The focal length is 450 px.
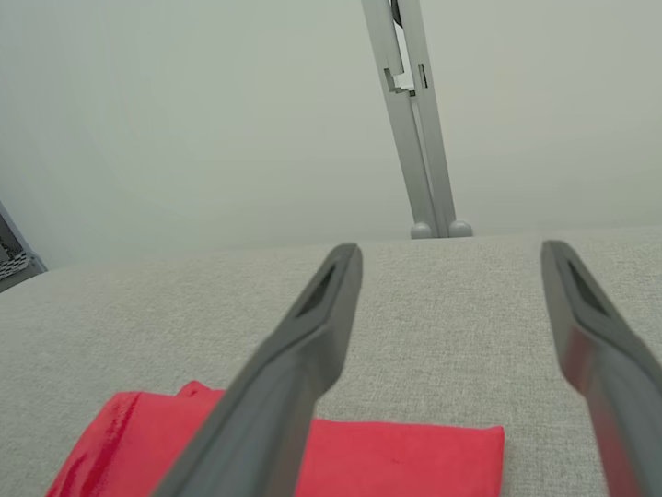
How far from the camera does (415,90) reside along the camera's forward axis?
0.666 m

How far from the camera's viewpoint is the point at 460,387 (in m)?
0.277

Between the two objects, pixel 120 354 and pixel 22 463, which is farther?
pixel 120 354

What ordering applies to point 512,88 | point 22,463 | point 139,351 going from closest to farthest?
point 22,463, point 139,351, point 512,88

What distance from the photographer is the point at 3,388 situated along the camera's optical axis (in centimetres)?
44.5

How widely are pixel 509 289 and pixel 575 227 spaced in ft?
1.362

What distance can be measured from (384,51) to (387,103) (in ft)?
0.256

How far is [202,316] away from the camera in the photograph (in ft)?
1.460

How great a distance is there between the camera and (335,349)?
0.299 ft

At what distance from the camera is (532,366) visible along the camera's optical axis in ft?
0.891

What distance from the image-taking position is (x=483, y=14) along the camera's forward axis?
56.9cm

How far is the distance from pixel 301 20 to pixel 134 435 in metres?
0.606

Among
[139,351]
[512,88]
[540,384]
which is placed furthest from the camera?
[512,88]

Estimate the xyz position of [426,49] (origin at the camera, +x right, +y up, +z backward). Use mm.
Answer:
(135, 287, -628)

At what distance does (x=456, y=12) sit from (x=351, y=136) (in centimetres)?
25.5

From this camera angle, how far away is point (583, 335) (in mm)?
76

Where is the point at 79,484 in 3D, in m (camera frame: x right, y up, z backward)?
(-0.117, -0.111, -0.248)

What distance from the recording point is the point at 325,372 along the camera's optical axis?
9.0 cm

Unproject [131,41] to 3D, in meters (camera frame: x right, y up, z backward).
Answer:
(-0.331, 0.350, -0.824)

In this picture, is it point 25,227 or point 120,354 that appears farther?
point 25,227

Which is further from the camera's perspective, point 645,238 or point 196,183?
point 196,183

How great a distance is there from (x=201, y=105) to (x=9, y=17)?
1.287ft
